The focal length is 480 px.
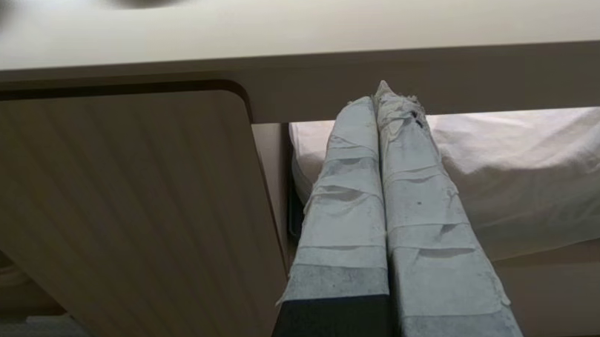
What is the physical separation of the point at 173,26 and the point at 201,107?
3.43 inches

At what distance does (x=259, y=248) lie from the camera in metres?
0.719

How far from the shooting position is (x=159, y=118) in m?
0.511

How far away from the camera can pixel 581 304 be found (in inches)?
37.08

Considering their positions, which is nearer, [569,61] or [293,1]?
[569,61]

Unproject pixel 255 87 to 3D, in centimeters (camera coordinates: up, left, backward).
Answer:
(8.1, 4.3, -47.9)

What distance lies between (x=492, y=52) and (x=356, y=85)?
133mm

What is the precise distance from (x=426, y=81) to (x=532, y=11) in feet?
0.435

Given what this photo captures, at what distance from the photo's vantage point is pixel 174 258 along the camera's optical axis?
2.446ft

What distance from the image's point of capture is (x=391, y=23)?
1.509 feet

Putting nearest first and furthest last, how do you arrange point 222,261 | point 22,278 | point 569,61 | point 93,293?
point 569,61, point 222,261, point 93,293, point 22,278

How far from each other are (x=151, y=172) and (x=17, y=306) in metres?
0.616

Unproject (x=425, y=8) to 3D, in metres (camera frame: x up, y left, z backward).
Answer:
(0.165, -0.130, -0.473)

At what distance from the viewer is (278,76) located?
0.465 m

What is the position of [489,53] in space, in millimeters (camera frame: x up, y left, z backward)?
(108, -181, -432)

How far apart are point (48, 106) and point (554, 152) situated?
68.2cm

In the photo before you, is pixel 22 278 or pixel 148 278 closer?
pixel 148 278

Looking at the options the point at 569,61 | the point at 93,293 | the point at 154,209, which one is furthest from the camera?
the point at 93,293

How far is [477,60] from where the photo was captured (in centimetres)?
43.8

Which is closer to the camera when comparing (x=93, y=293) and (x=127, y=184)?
(x=127, y=184)

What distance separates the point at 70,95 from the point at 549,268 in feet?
2.606

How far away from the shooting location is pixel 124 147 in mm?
549

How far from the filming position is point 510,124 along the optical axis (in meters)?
0.744
